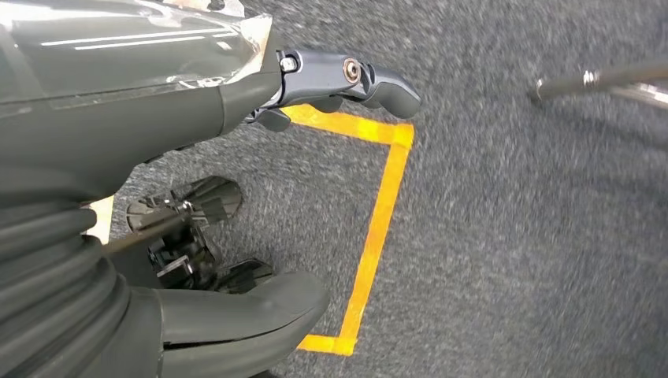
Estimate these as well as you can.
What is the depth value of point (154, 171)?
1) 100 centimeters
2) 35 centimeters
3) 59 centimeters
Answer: 3
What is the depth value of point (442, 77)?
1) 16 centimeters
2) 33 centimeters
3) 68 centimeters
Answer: 3
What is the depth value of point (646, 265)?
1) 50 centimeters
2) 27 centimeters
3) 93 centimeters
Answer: 3
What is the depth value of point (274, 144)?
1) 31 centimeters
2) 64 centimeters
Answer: 2
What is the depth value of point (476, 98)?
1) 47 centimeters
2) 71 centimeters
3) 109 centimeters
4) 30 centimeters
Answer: 2
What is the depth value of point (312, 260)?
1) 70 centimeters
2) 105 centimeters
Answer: 1
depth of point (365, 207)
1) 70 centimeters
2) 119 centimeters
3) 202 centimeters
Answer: 1
